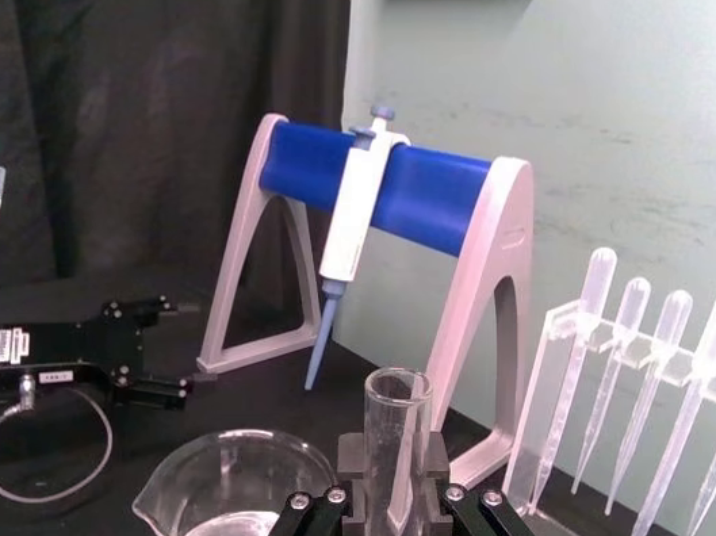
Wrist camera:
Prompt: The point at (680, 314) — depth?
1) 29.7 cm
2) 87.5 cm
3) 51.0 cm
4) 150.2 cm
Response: 1

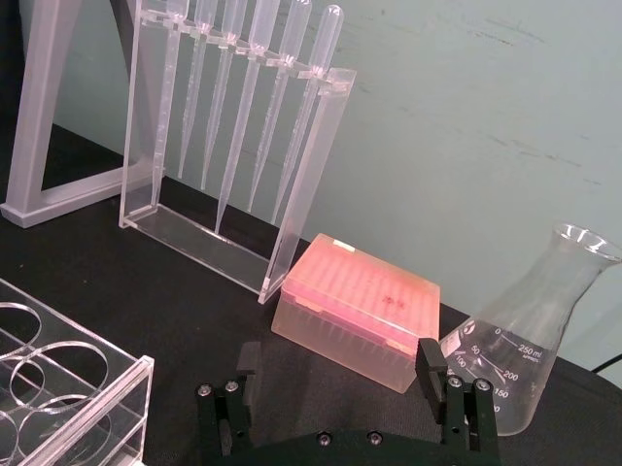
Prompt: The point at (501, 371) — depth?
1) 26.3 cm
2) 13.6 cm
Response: 1

